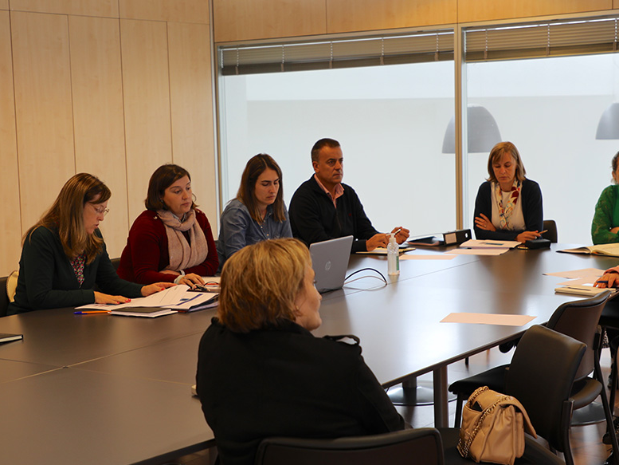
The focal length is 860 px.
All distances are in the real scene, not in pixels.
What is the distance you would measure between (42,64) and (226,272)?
535cm

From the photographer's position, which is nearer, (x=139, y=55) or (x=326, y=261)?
(x=326, y=261)

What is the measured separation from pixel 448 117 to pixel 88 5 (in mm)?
3191

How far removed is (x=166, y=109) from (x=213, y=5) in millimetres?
1229

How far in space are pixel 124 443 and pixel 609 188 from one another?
4.36 meters

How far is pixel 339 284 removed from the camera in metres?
4.23

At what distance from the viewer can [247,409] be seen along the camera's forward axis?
2.00 meters

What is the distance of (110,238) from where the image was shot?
747 centimetres

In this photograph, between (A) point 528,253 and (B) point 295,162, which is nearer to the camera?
(A) point 528,253

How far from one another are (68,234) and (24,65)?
3.32 meters

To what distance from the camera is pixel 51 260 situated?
394 centimetres

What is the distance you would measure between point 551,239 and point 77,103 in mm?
3950

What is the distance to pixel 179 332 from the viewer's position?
3.34 metres

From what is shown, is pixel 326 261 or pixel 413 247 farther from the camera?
pixel 413 247

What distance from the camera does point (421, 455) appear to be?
1.97 m

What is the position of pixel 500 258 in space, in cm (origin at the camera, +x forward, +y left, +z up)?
(509, -111, -15)

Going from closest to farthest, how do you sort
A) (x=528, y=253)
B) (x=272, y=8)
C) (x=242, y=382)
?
(x=242, y=382)
(x=528, y=253)
(x=272, y=8)

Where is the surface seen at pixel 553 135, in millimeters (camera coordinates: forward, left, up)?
(7052, -1958, 776)

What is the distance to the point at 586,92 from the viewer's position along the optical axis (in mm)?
6917

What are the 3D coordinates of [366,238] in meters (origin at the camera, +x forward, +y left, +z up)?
(5.82, -0.38, -0.04)

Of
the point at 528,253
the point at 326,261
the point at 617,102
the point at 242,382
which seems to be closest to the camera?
the point at 242,382

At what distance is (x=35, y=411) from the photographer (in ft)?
7.64

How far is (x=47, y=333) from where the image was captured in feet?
11.0
